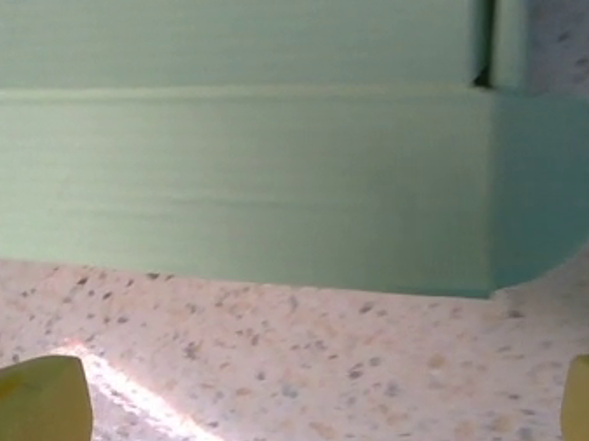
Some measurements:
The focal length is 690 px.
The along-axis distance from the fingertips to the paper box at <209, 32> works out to 0.075 m.
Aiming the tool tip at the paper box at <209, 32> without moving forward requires 0.024 m left and 0.027 m up.
